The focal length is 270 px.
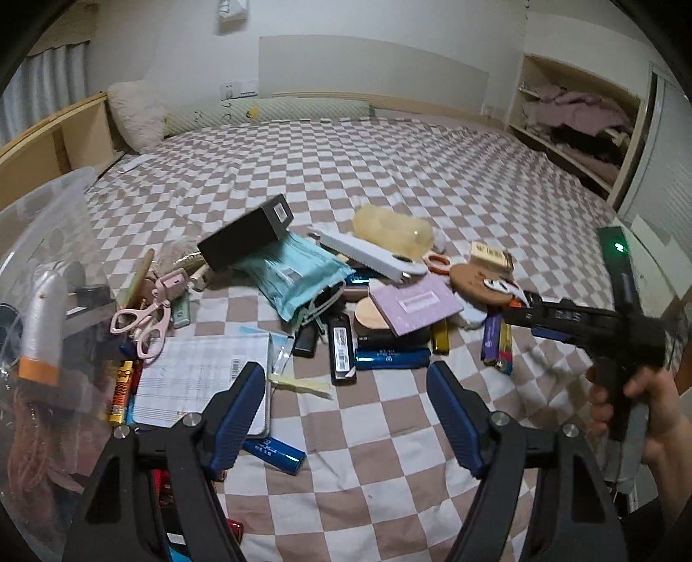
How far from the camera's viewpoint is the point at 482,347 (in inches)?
10.95

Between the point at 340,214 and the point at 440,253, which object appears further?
the point at 340,214

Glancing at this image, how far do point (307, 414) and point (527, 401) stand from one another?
0.790ft

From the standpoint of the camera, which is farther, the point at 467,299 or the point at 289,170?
the point at 289,170

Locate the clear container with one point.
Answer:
(48,241)

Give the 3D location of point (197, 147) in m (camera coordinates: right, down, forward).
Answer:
(-0.484, -0.493, 0.682)

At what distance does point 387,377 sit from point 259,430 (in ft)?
0.440

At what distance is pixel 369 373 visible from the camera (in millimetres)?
259

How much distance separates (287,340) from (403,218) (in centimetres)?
21.8

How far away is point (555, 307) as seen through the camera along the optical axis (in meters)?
0.168

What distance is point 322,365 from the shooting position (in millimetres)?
263

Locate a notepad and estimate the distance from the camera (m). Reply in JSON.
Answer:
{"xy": [203, 380], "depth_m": 0.216}

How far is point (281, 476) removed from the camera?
0.183 m

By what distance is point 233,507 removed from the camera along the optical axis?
15.6cm

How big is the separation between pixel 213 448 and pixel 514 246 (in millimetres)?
541

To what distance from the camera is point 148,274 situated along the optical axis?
26.4cm

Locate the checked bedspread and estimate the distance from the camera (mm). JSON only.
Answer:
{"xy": [389, 173], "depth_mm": 578}

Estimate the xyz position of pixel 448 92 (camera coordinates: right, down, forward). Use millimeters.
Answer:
(546, -1061, 1001)

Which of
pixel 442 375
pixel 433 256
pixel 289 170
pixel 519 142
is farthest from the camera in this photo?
pixel 519 142

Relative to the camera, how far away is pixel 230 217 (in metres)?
0.434
